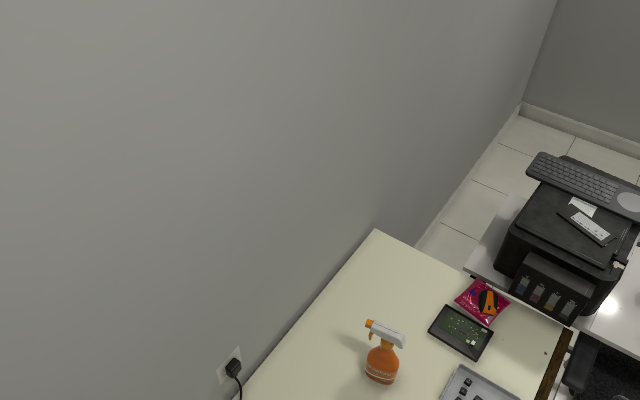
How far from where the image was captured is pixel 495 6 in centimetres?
183.1

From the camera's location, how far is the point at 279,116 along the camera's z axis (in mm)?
935

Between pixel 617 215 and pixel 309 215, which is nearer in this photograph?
pixel 309 215

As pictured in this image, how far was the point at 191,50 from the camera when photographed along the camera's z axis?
68.0 cm

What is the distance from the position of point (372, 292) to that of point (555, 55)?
223.0 cm

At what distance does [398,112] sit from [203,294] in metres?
0.78

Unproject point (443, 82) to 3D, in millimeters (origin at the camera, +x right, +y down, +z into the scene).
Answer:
(408, -388, 1700)

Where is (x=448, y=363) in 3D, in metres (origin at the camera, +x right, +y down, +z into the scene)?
(0.340, 0.433, 1.364)

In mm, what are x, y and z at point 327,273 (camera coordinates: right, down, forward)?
(23, 221, 1549)

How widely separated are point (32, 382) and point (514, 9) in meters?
2.09

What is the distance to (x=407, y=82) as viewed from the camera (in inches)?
55.72

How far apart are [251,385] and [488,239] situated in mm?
856

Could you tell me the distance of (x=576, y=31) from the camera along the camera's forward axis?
286.5cm

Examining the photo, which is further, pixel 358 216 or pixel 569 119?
pixel 569 119

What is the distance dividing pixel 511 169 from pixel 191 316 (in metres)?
2.46

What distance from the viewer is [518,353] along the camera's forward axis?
54.65 inches

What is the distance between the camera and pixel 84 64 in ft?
1.82

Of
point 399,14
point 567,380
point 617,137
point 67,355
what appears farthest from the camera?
point 617,137

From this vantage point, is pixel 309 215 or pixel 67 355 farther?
pixel 309 215

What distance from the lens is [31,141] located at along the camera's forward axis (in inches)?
21.36

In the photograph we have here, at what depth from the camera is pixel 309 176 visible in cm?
115.0

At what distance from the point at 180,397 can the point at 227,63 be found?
721 mm

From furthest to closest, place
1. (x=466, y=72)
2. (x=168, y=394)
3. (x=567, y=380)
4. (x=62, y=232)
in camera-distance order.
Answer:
1. (x=466, y=72)
2. (x=567, y=380)
3. (x=168, y=394)
4. (x=62, y=232)
